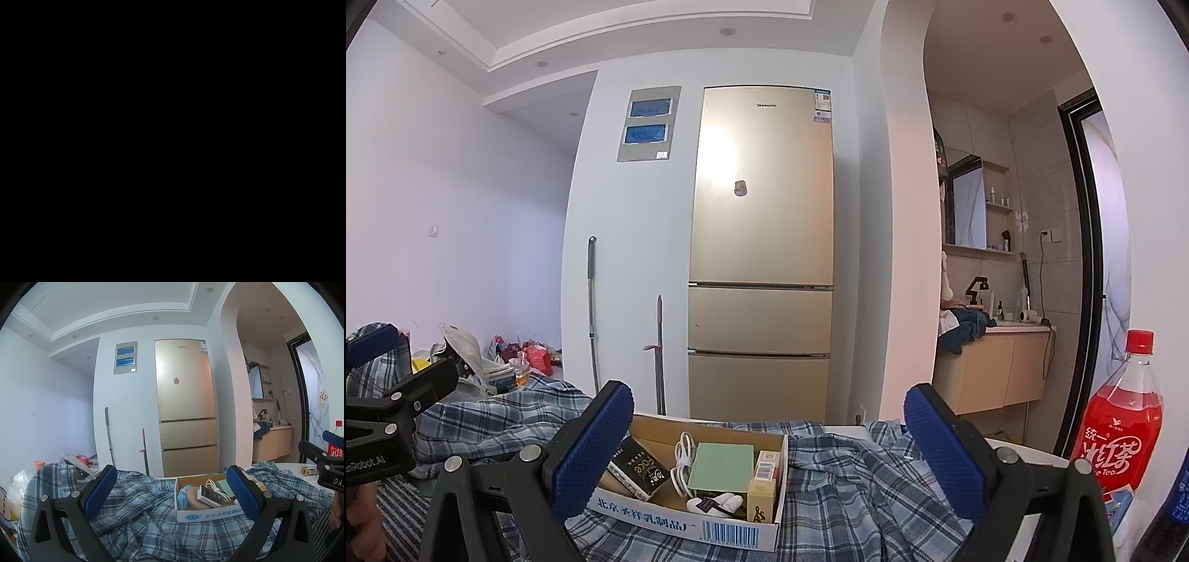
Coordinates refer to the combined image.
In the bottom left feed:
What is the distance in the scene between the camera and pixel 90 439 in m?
3.210

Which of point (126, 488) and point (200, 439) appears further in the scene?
point (200, 439)

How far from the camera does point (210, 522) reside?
0.233 metres

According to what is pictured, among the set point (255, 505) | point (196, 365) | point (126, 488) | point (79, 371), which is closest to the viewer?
point (255, 505)

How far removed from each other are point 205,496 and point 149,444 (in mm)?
1431

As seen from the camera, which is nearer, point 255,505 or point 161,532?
point 255,505

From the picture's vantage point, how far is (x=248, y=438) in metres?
1.281

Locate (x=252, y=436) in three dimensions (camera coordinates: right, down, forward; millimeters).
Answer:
(892, 98, 1283)

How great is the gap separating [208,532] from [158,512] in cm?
13.9

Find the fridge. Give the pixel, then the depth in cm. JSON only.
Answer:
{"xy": [185, 402], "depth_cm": 115.0}

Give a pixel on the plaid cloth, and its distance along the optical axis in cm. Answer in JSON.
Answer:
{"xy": [140, 519], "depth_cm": 26.0}

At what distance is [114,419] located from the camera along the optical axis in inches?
63.80

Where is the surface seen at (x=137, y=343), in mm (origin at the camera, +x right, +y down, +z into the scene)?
(-501, -1205, 1588)

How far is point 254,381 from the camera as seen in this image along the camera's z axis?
179.9 cm

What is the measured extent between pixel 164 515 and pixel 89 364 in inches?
135.09

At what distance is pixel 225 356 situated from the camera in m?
1.277

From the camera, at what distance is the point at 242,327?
4.483ft

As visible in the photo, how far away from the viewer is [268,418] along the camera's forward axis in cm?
165.5

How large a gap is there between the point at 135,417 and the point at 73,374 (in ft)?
7.996
